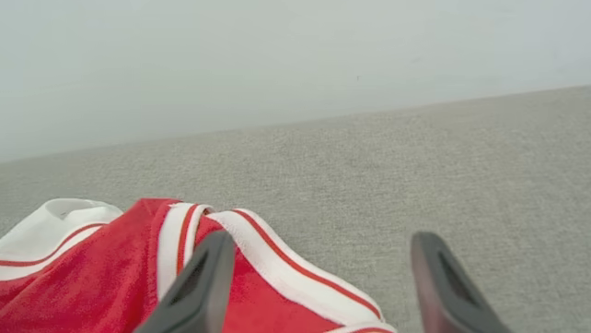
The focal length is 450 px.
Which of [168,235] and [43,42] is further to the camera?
[43,42]

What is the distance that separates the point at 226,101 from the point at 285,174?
10.99 inches

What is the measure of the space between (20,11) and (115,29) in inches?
4.36

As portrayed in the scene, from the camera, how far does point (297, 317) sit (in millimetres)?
211

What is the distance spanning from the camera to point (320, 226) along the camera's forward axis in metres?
0.280

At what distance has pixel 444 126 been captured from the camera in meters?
0.366

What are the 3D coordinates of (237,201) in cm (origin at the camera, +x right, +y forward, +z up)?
(-4.0, 32.0, -2.5)

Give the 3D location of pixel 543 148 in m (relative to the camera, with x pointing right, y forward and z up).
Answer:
(0.175, 0.312, 0.013)

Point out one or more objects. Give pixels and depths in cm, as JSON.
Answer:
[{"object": "pale wall", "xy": [281, 3], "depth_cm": 52.5}, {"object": "garment", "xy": [115, 307], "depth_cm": 22.7}]

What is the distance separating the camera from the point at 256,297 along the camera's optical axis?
23.4 cm

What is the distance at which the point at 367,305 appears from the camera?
20.6cm

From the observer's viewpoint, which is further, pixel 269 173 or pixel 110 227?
pixel 269 173

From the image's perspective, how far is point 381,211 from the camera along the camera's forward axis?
0.281 meters

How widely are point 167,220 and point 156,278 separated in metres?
0.030

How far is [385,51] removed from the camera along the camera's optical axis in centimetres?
54.3

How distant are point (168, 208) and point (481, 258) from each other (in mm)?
172

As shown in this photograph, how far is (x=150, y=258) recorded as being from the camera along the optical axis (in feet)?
0.754
